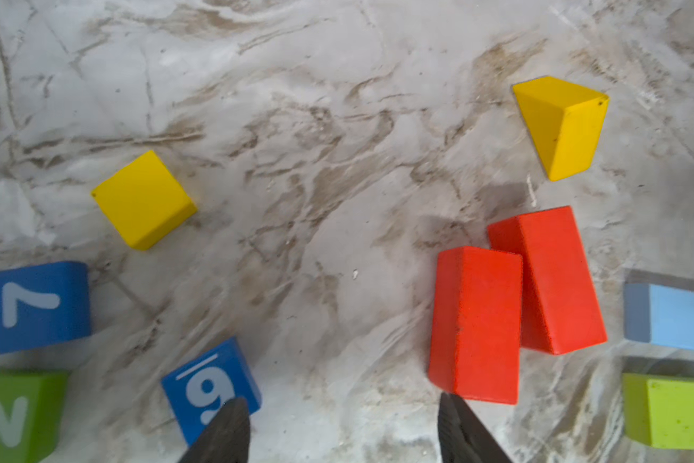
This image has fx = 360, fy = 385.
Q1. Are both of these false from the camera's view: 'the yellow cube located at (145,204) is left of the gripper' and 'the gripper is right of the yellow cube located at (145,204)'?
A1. no

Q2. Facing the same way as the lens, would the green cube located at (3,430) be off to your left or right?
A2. left

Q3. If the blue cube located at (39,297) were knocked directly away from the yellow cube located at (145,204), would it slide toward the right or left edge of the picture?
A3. left

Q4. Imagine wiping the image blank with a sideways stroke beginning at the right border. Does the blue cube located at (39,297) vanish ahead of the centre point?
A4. no

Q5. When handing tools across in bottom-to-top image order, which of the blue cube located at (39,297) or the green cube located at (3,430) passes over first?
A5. the green cube

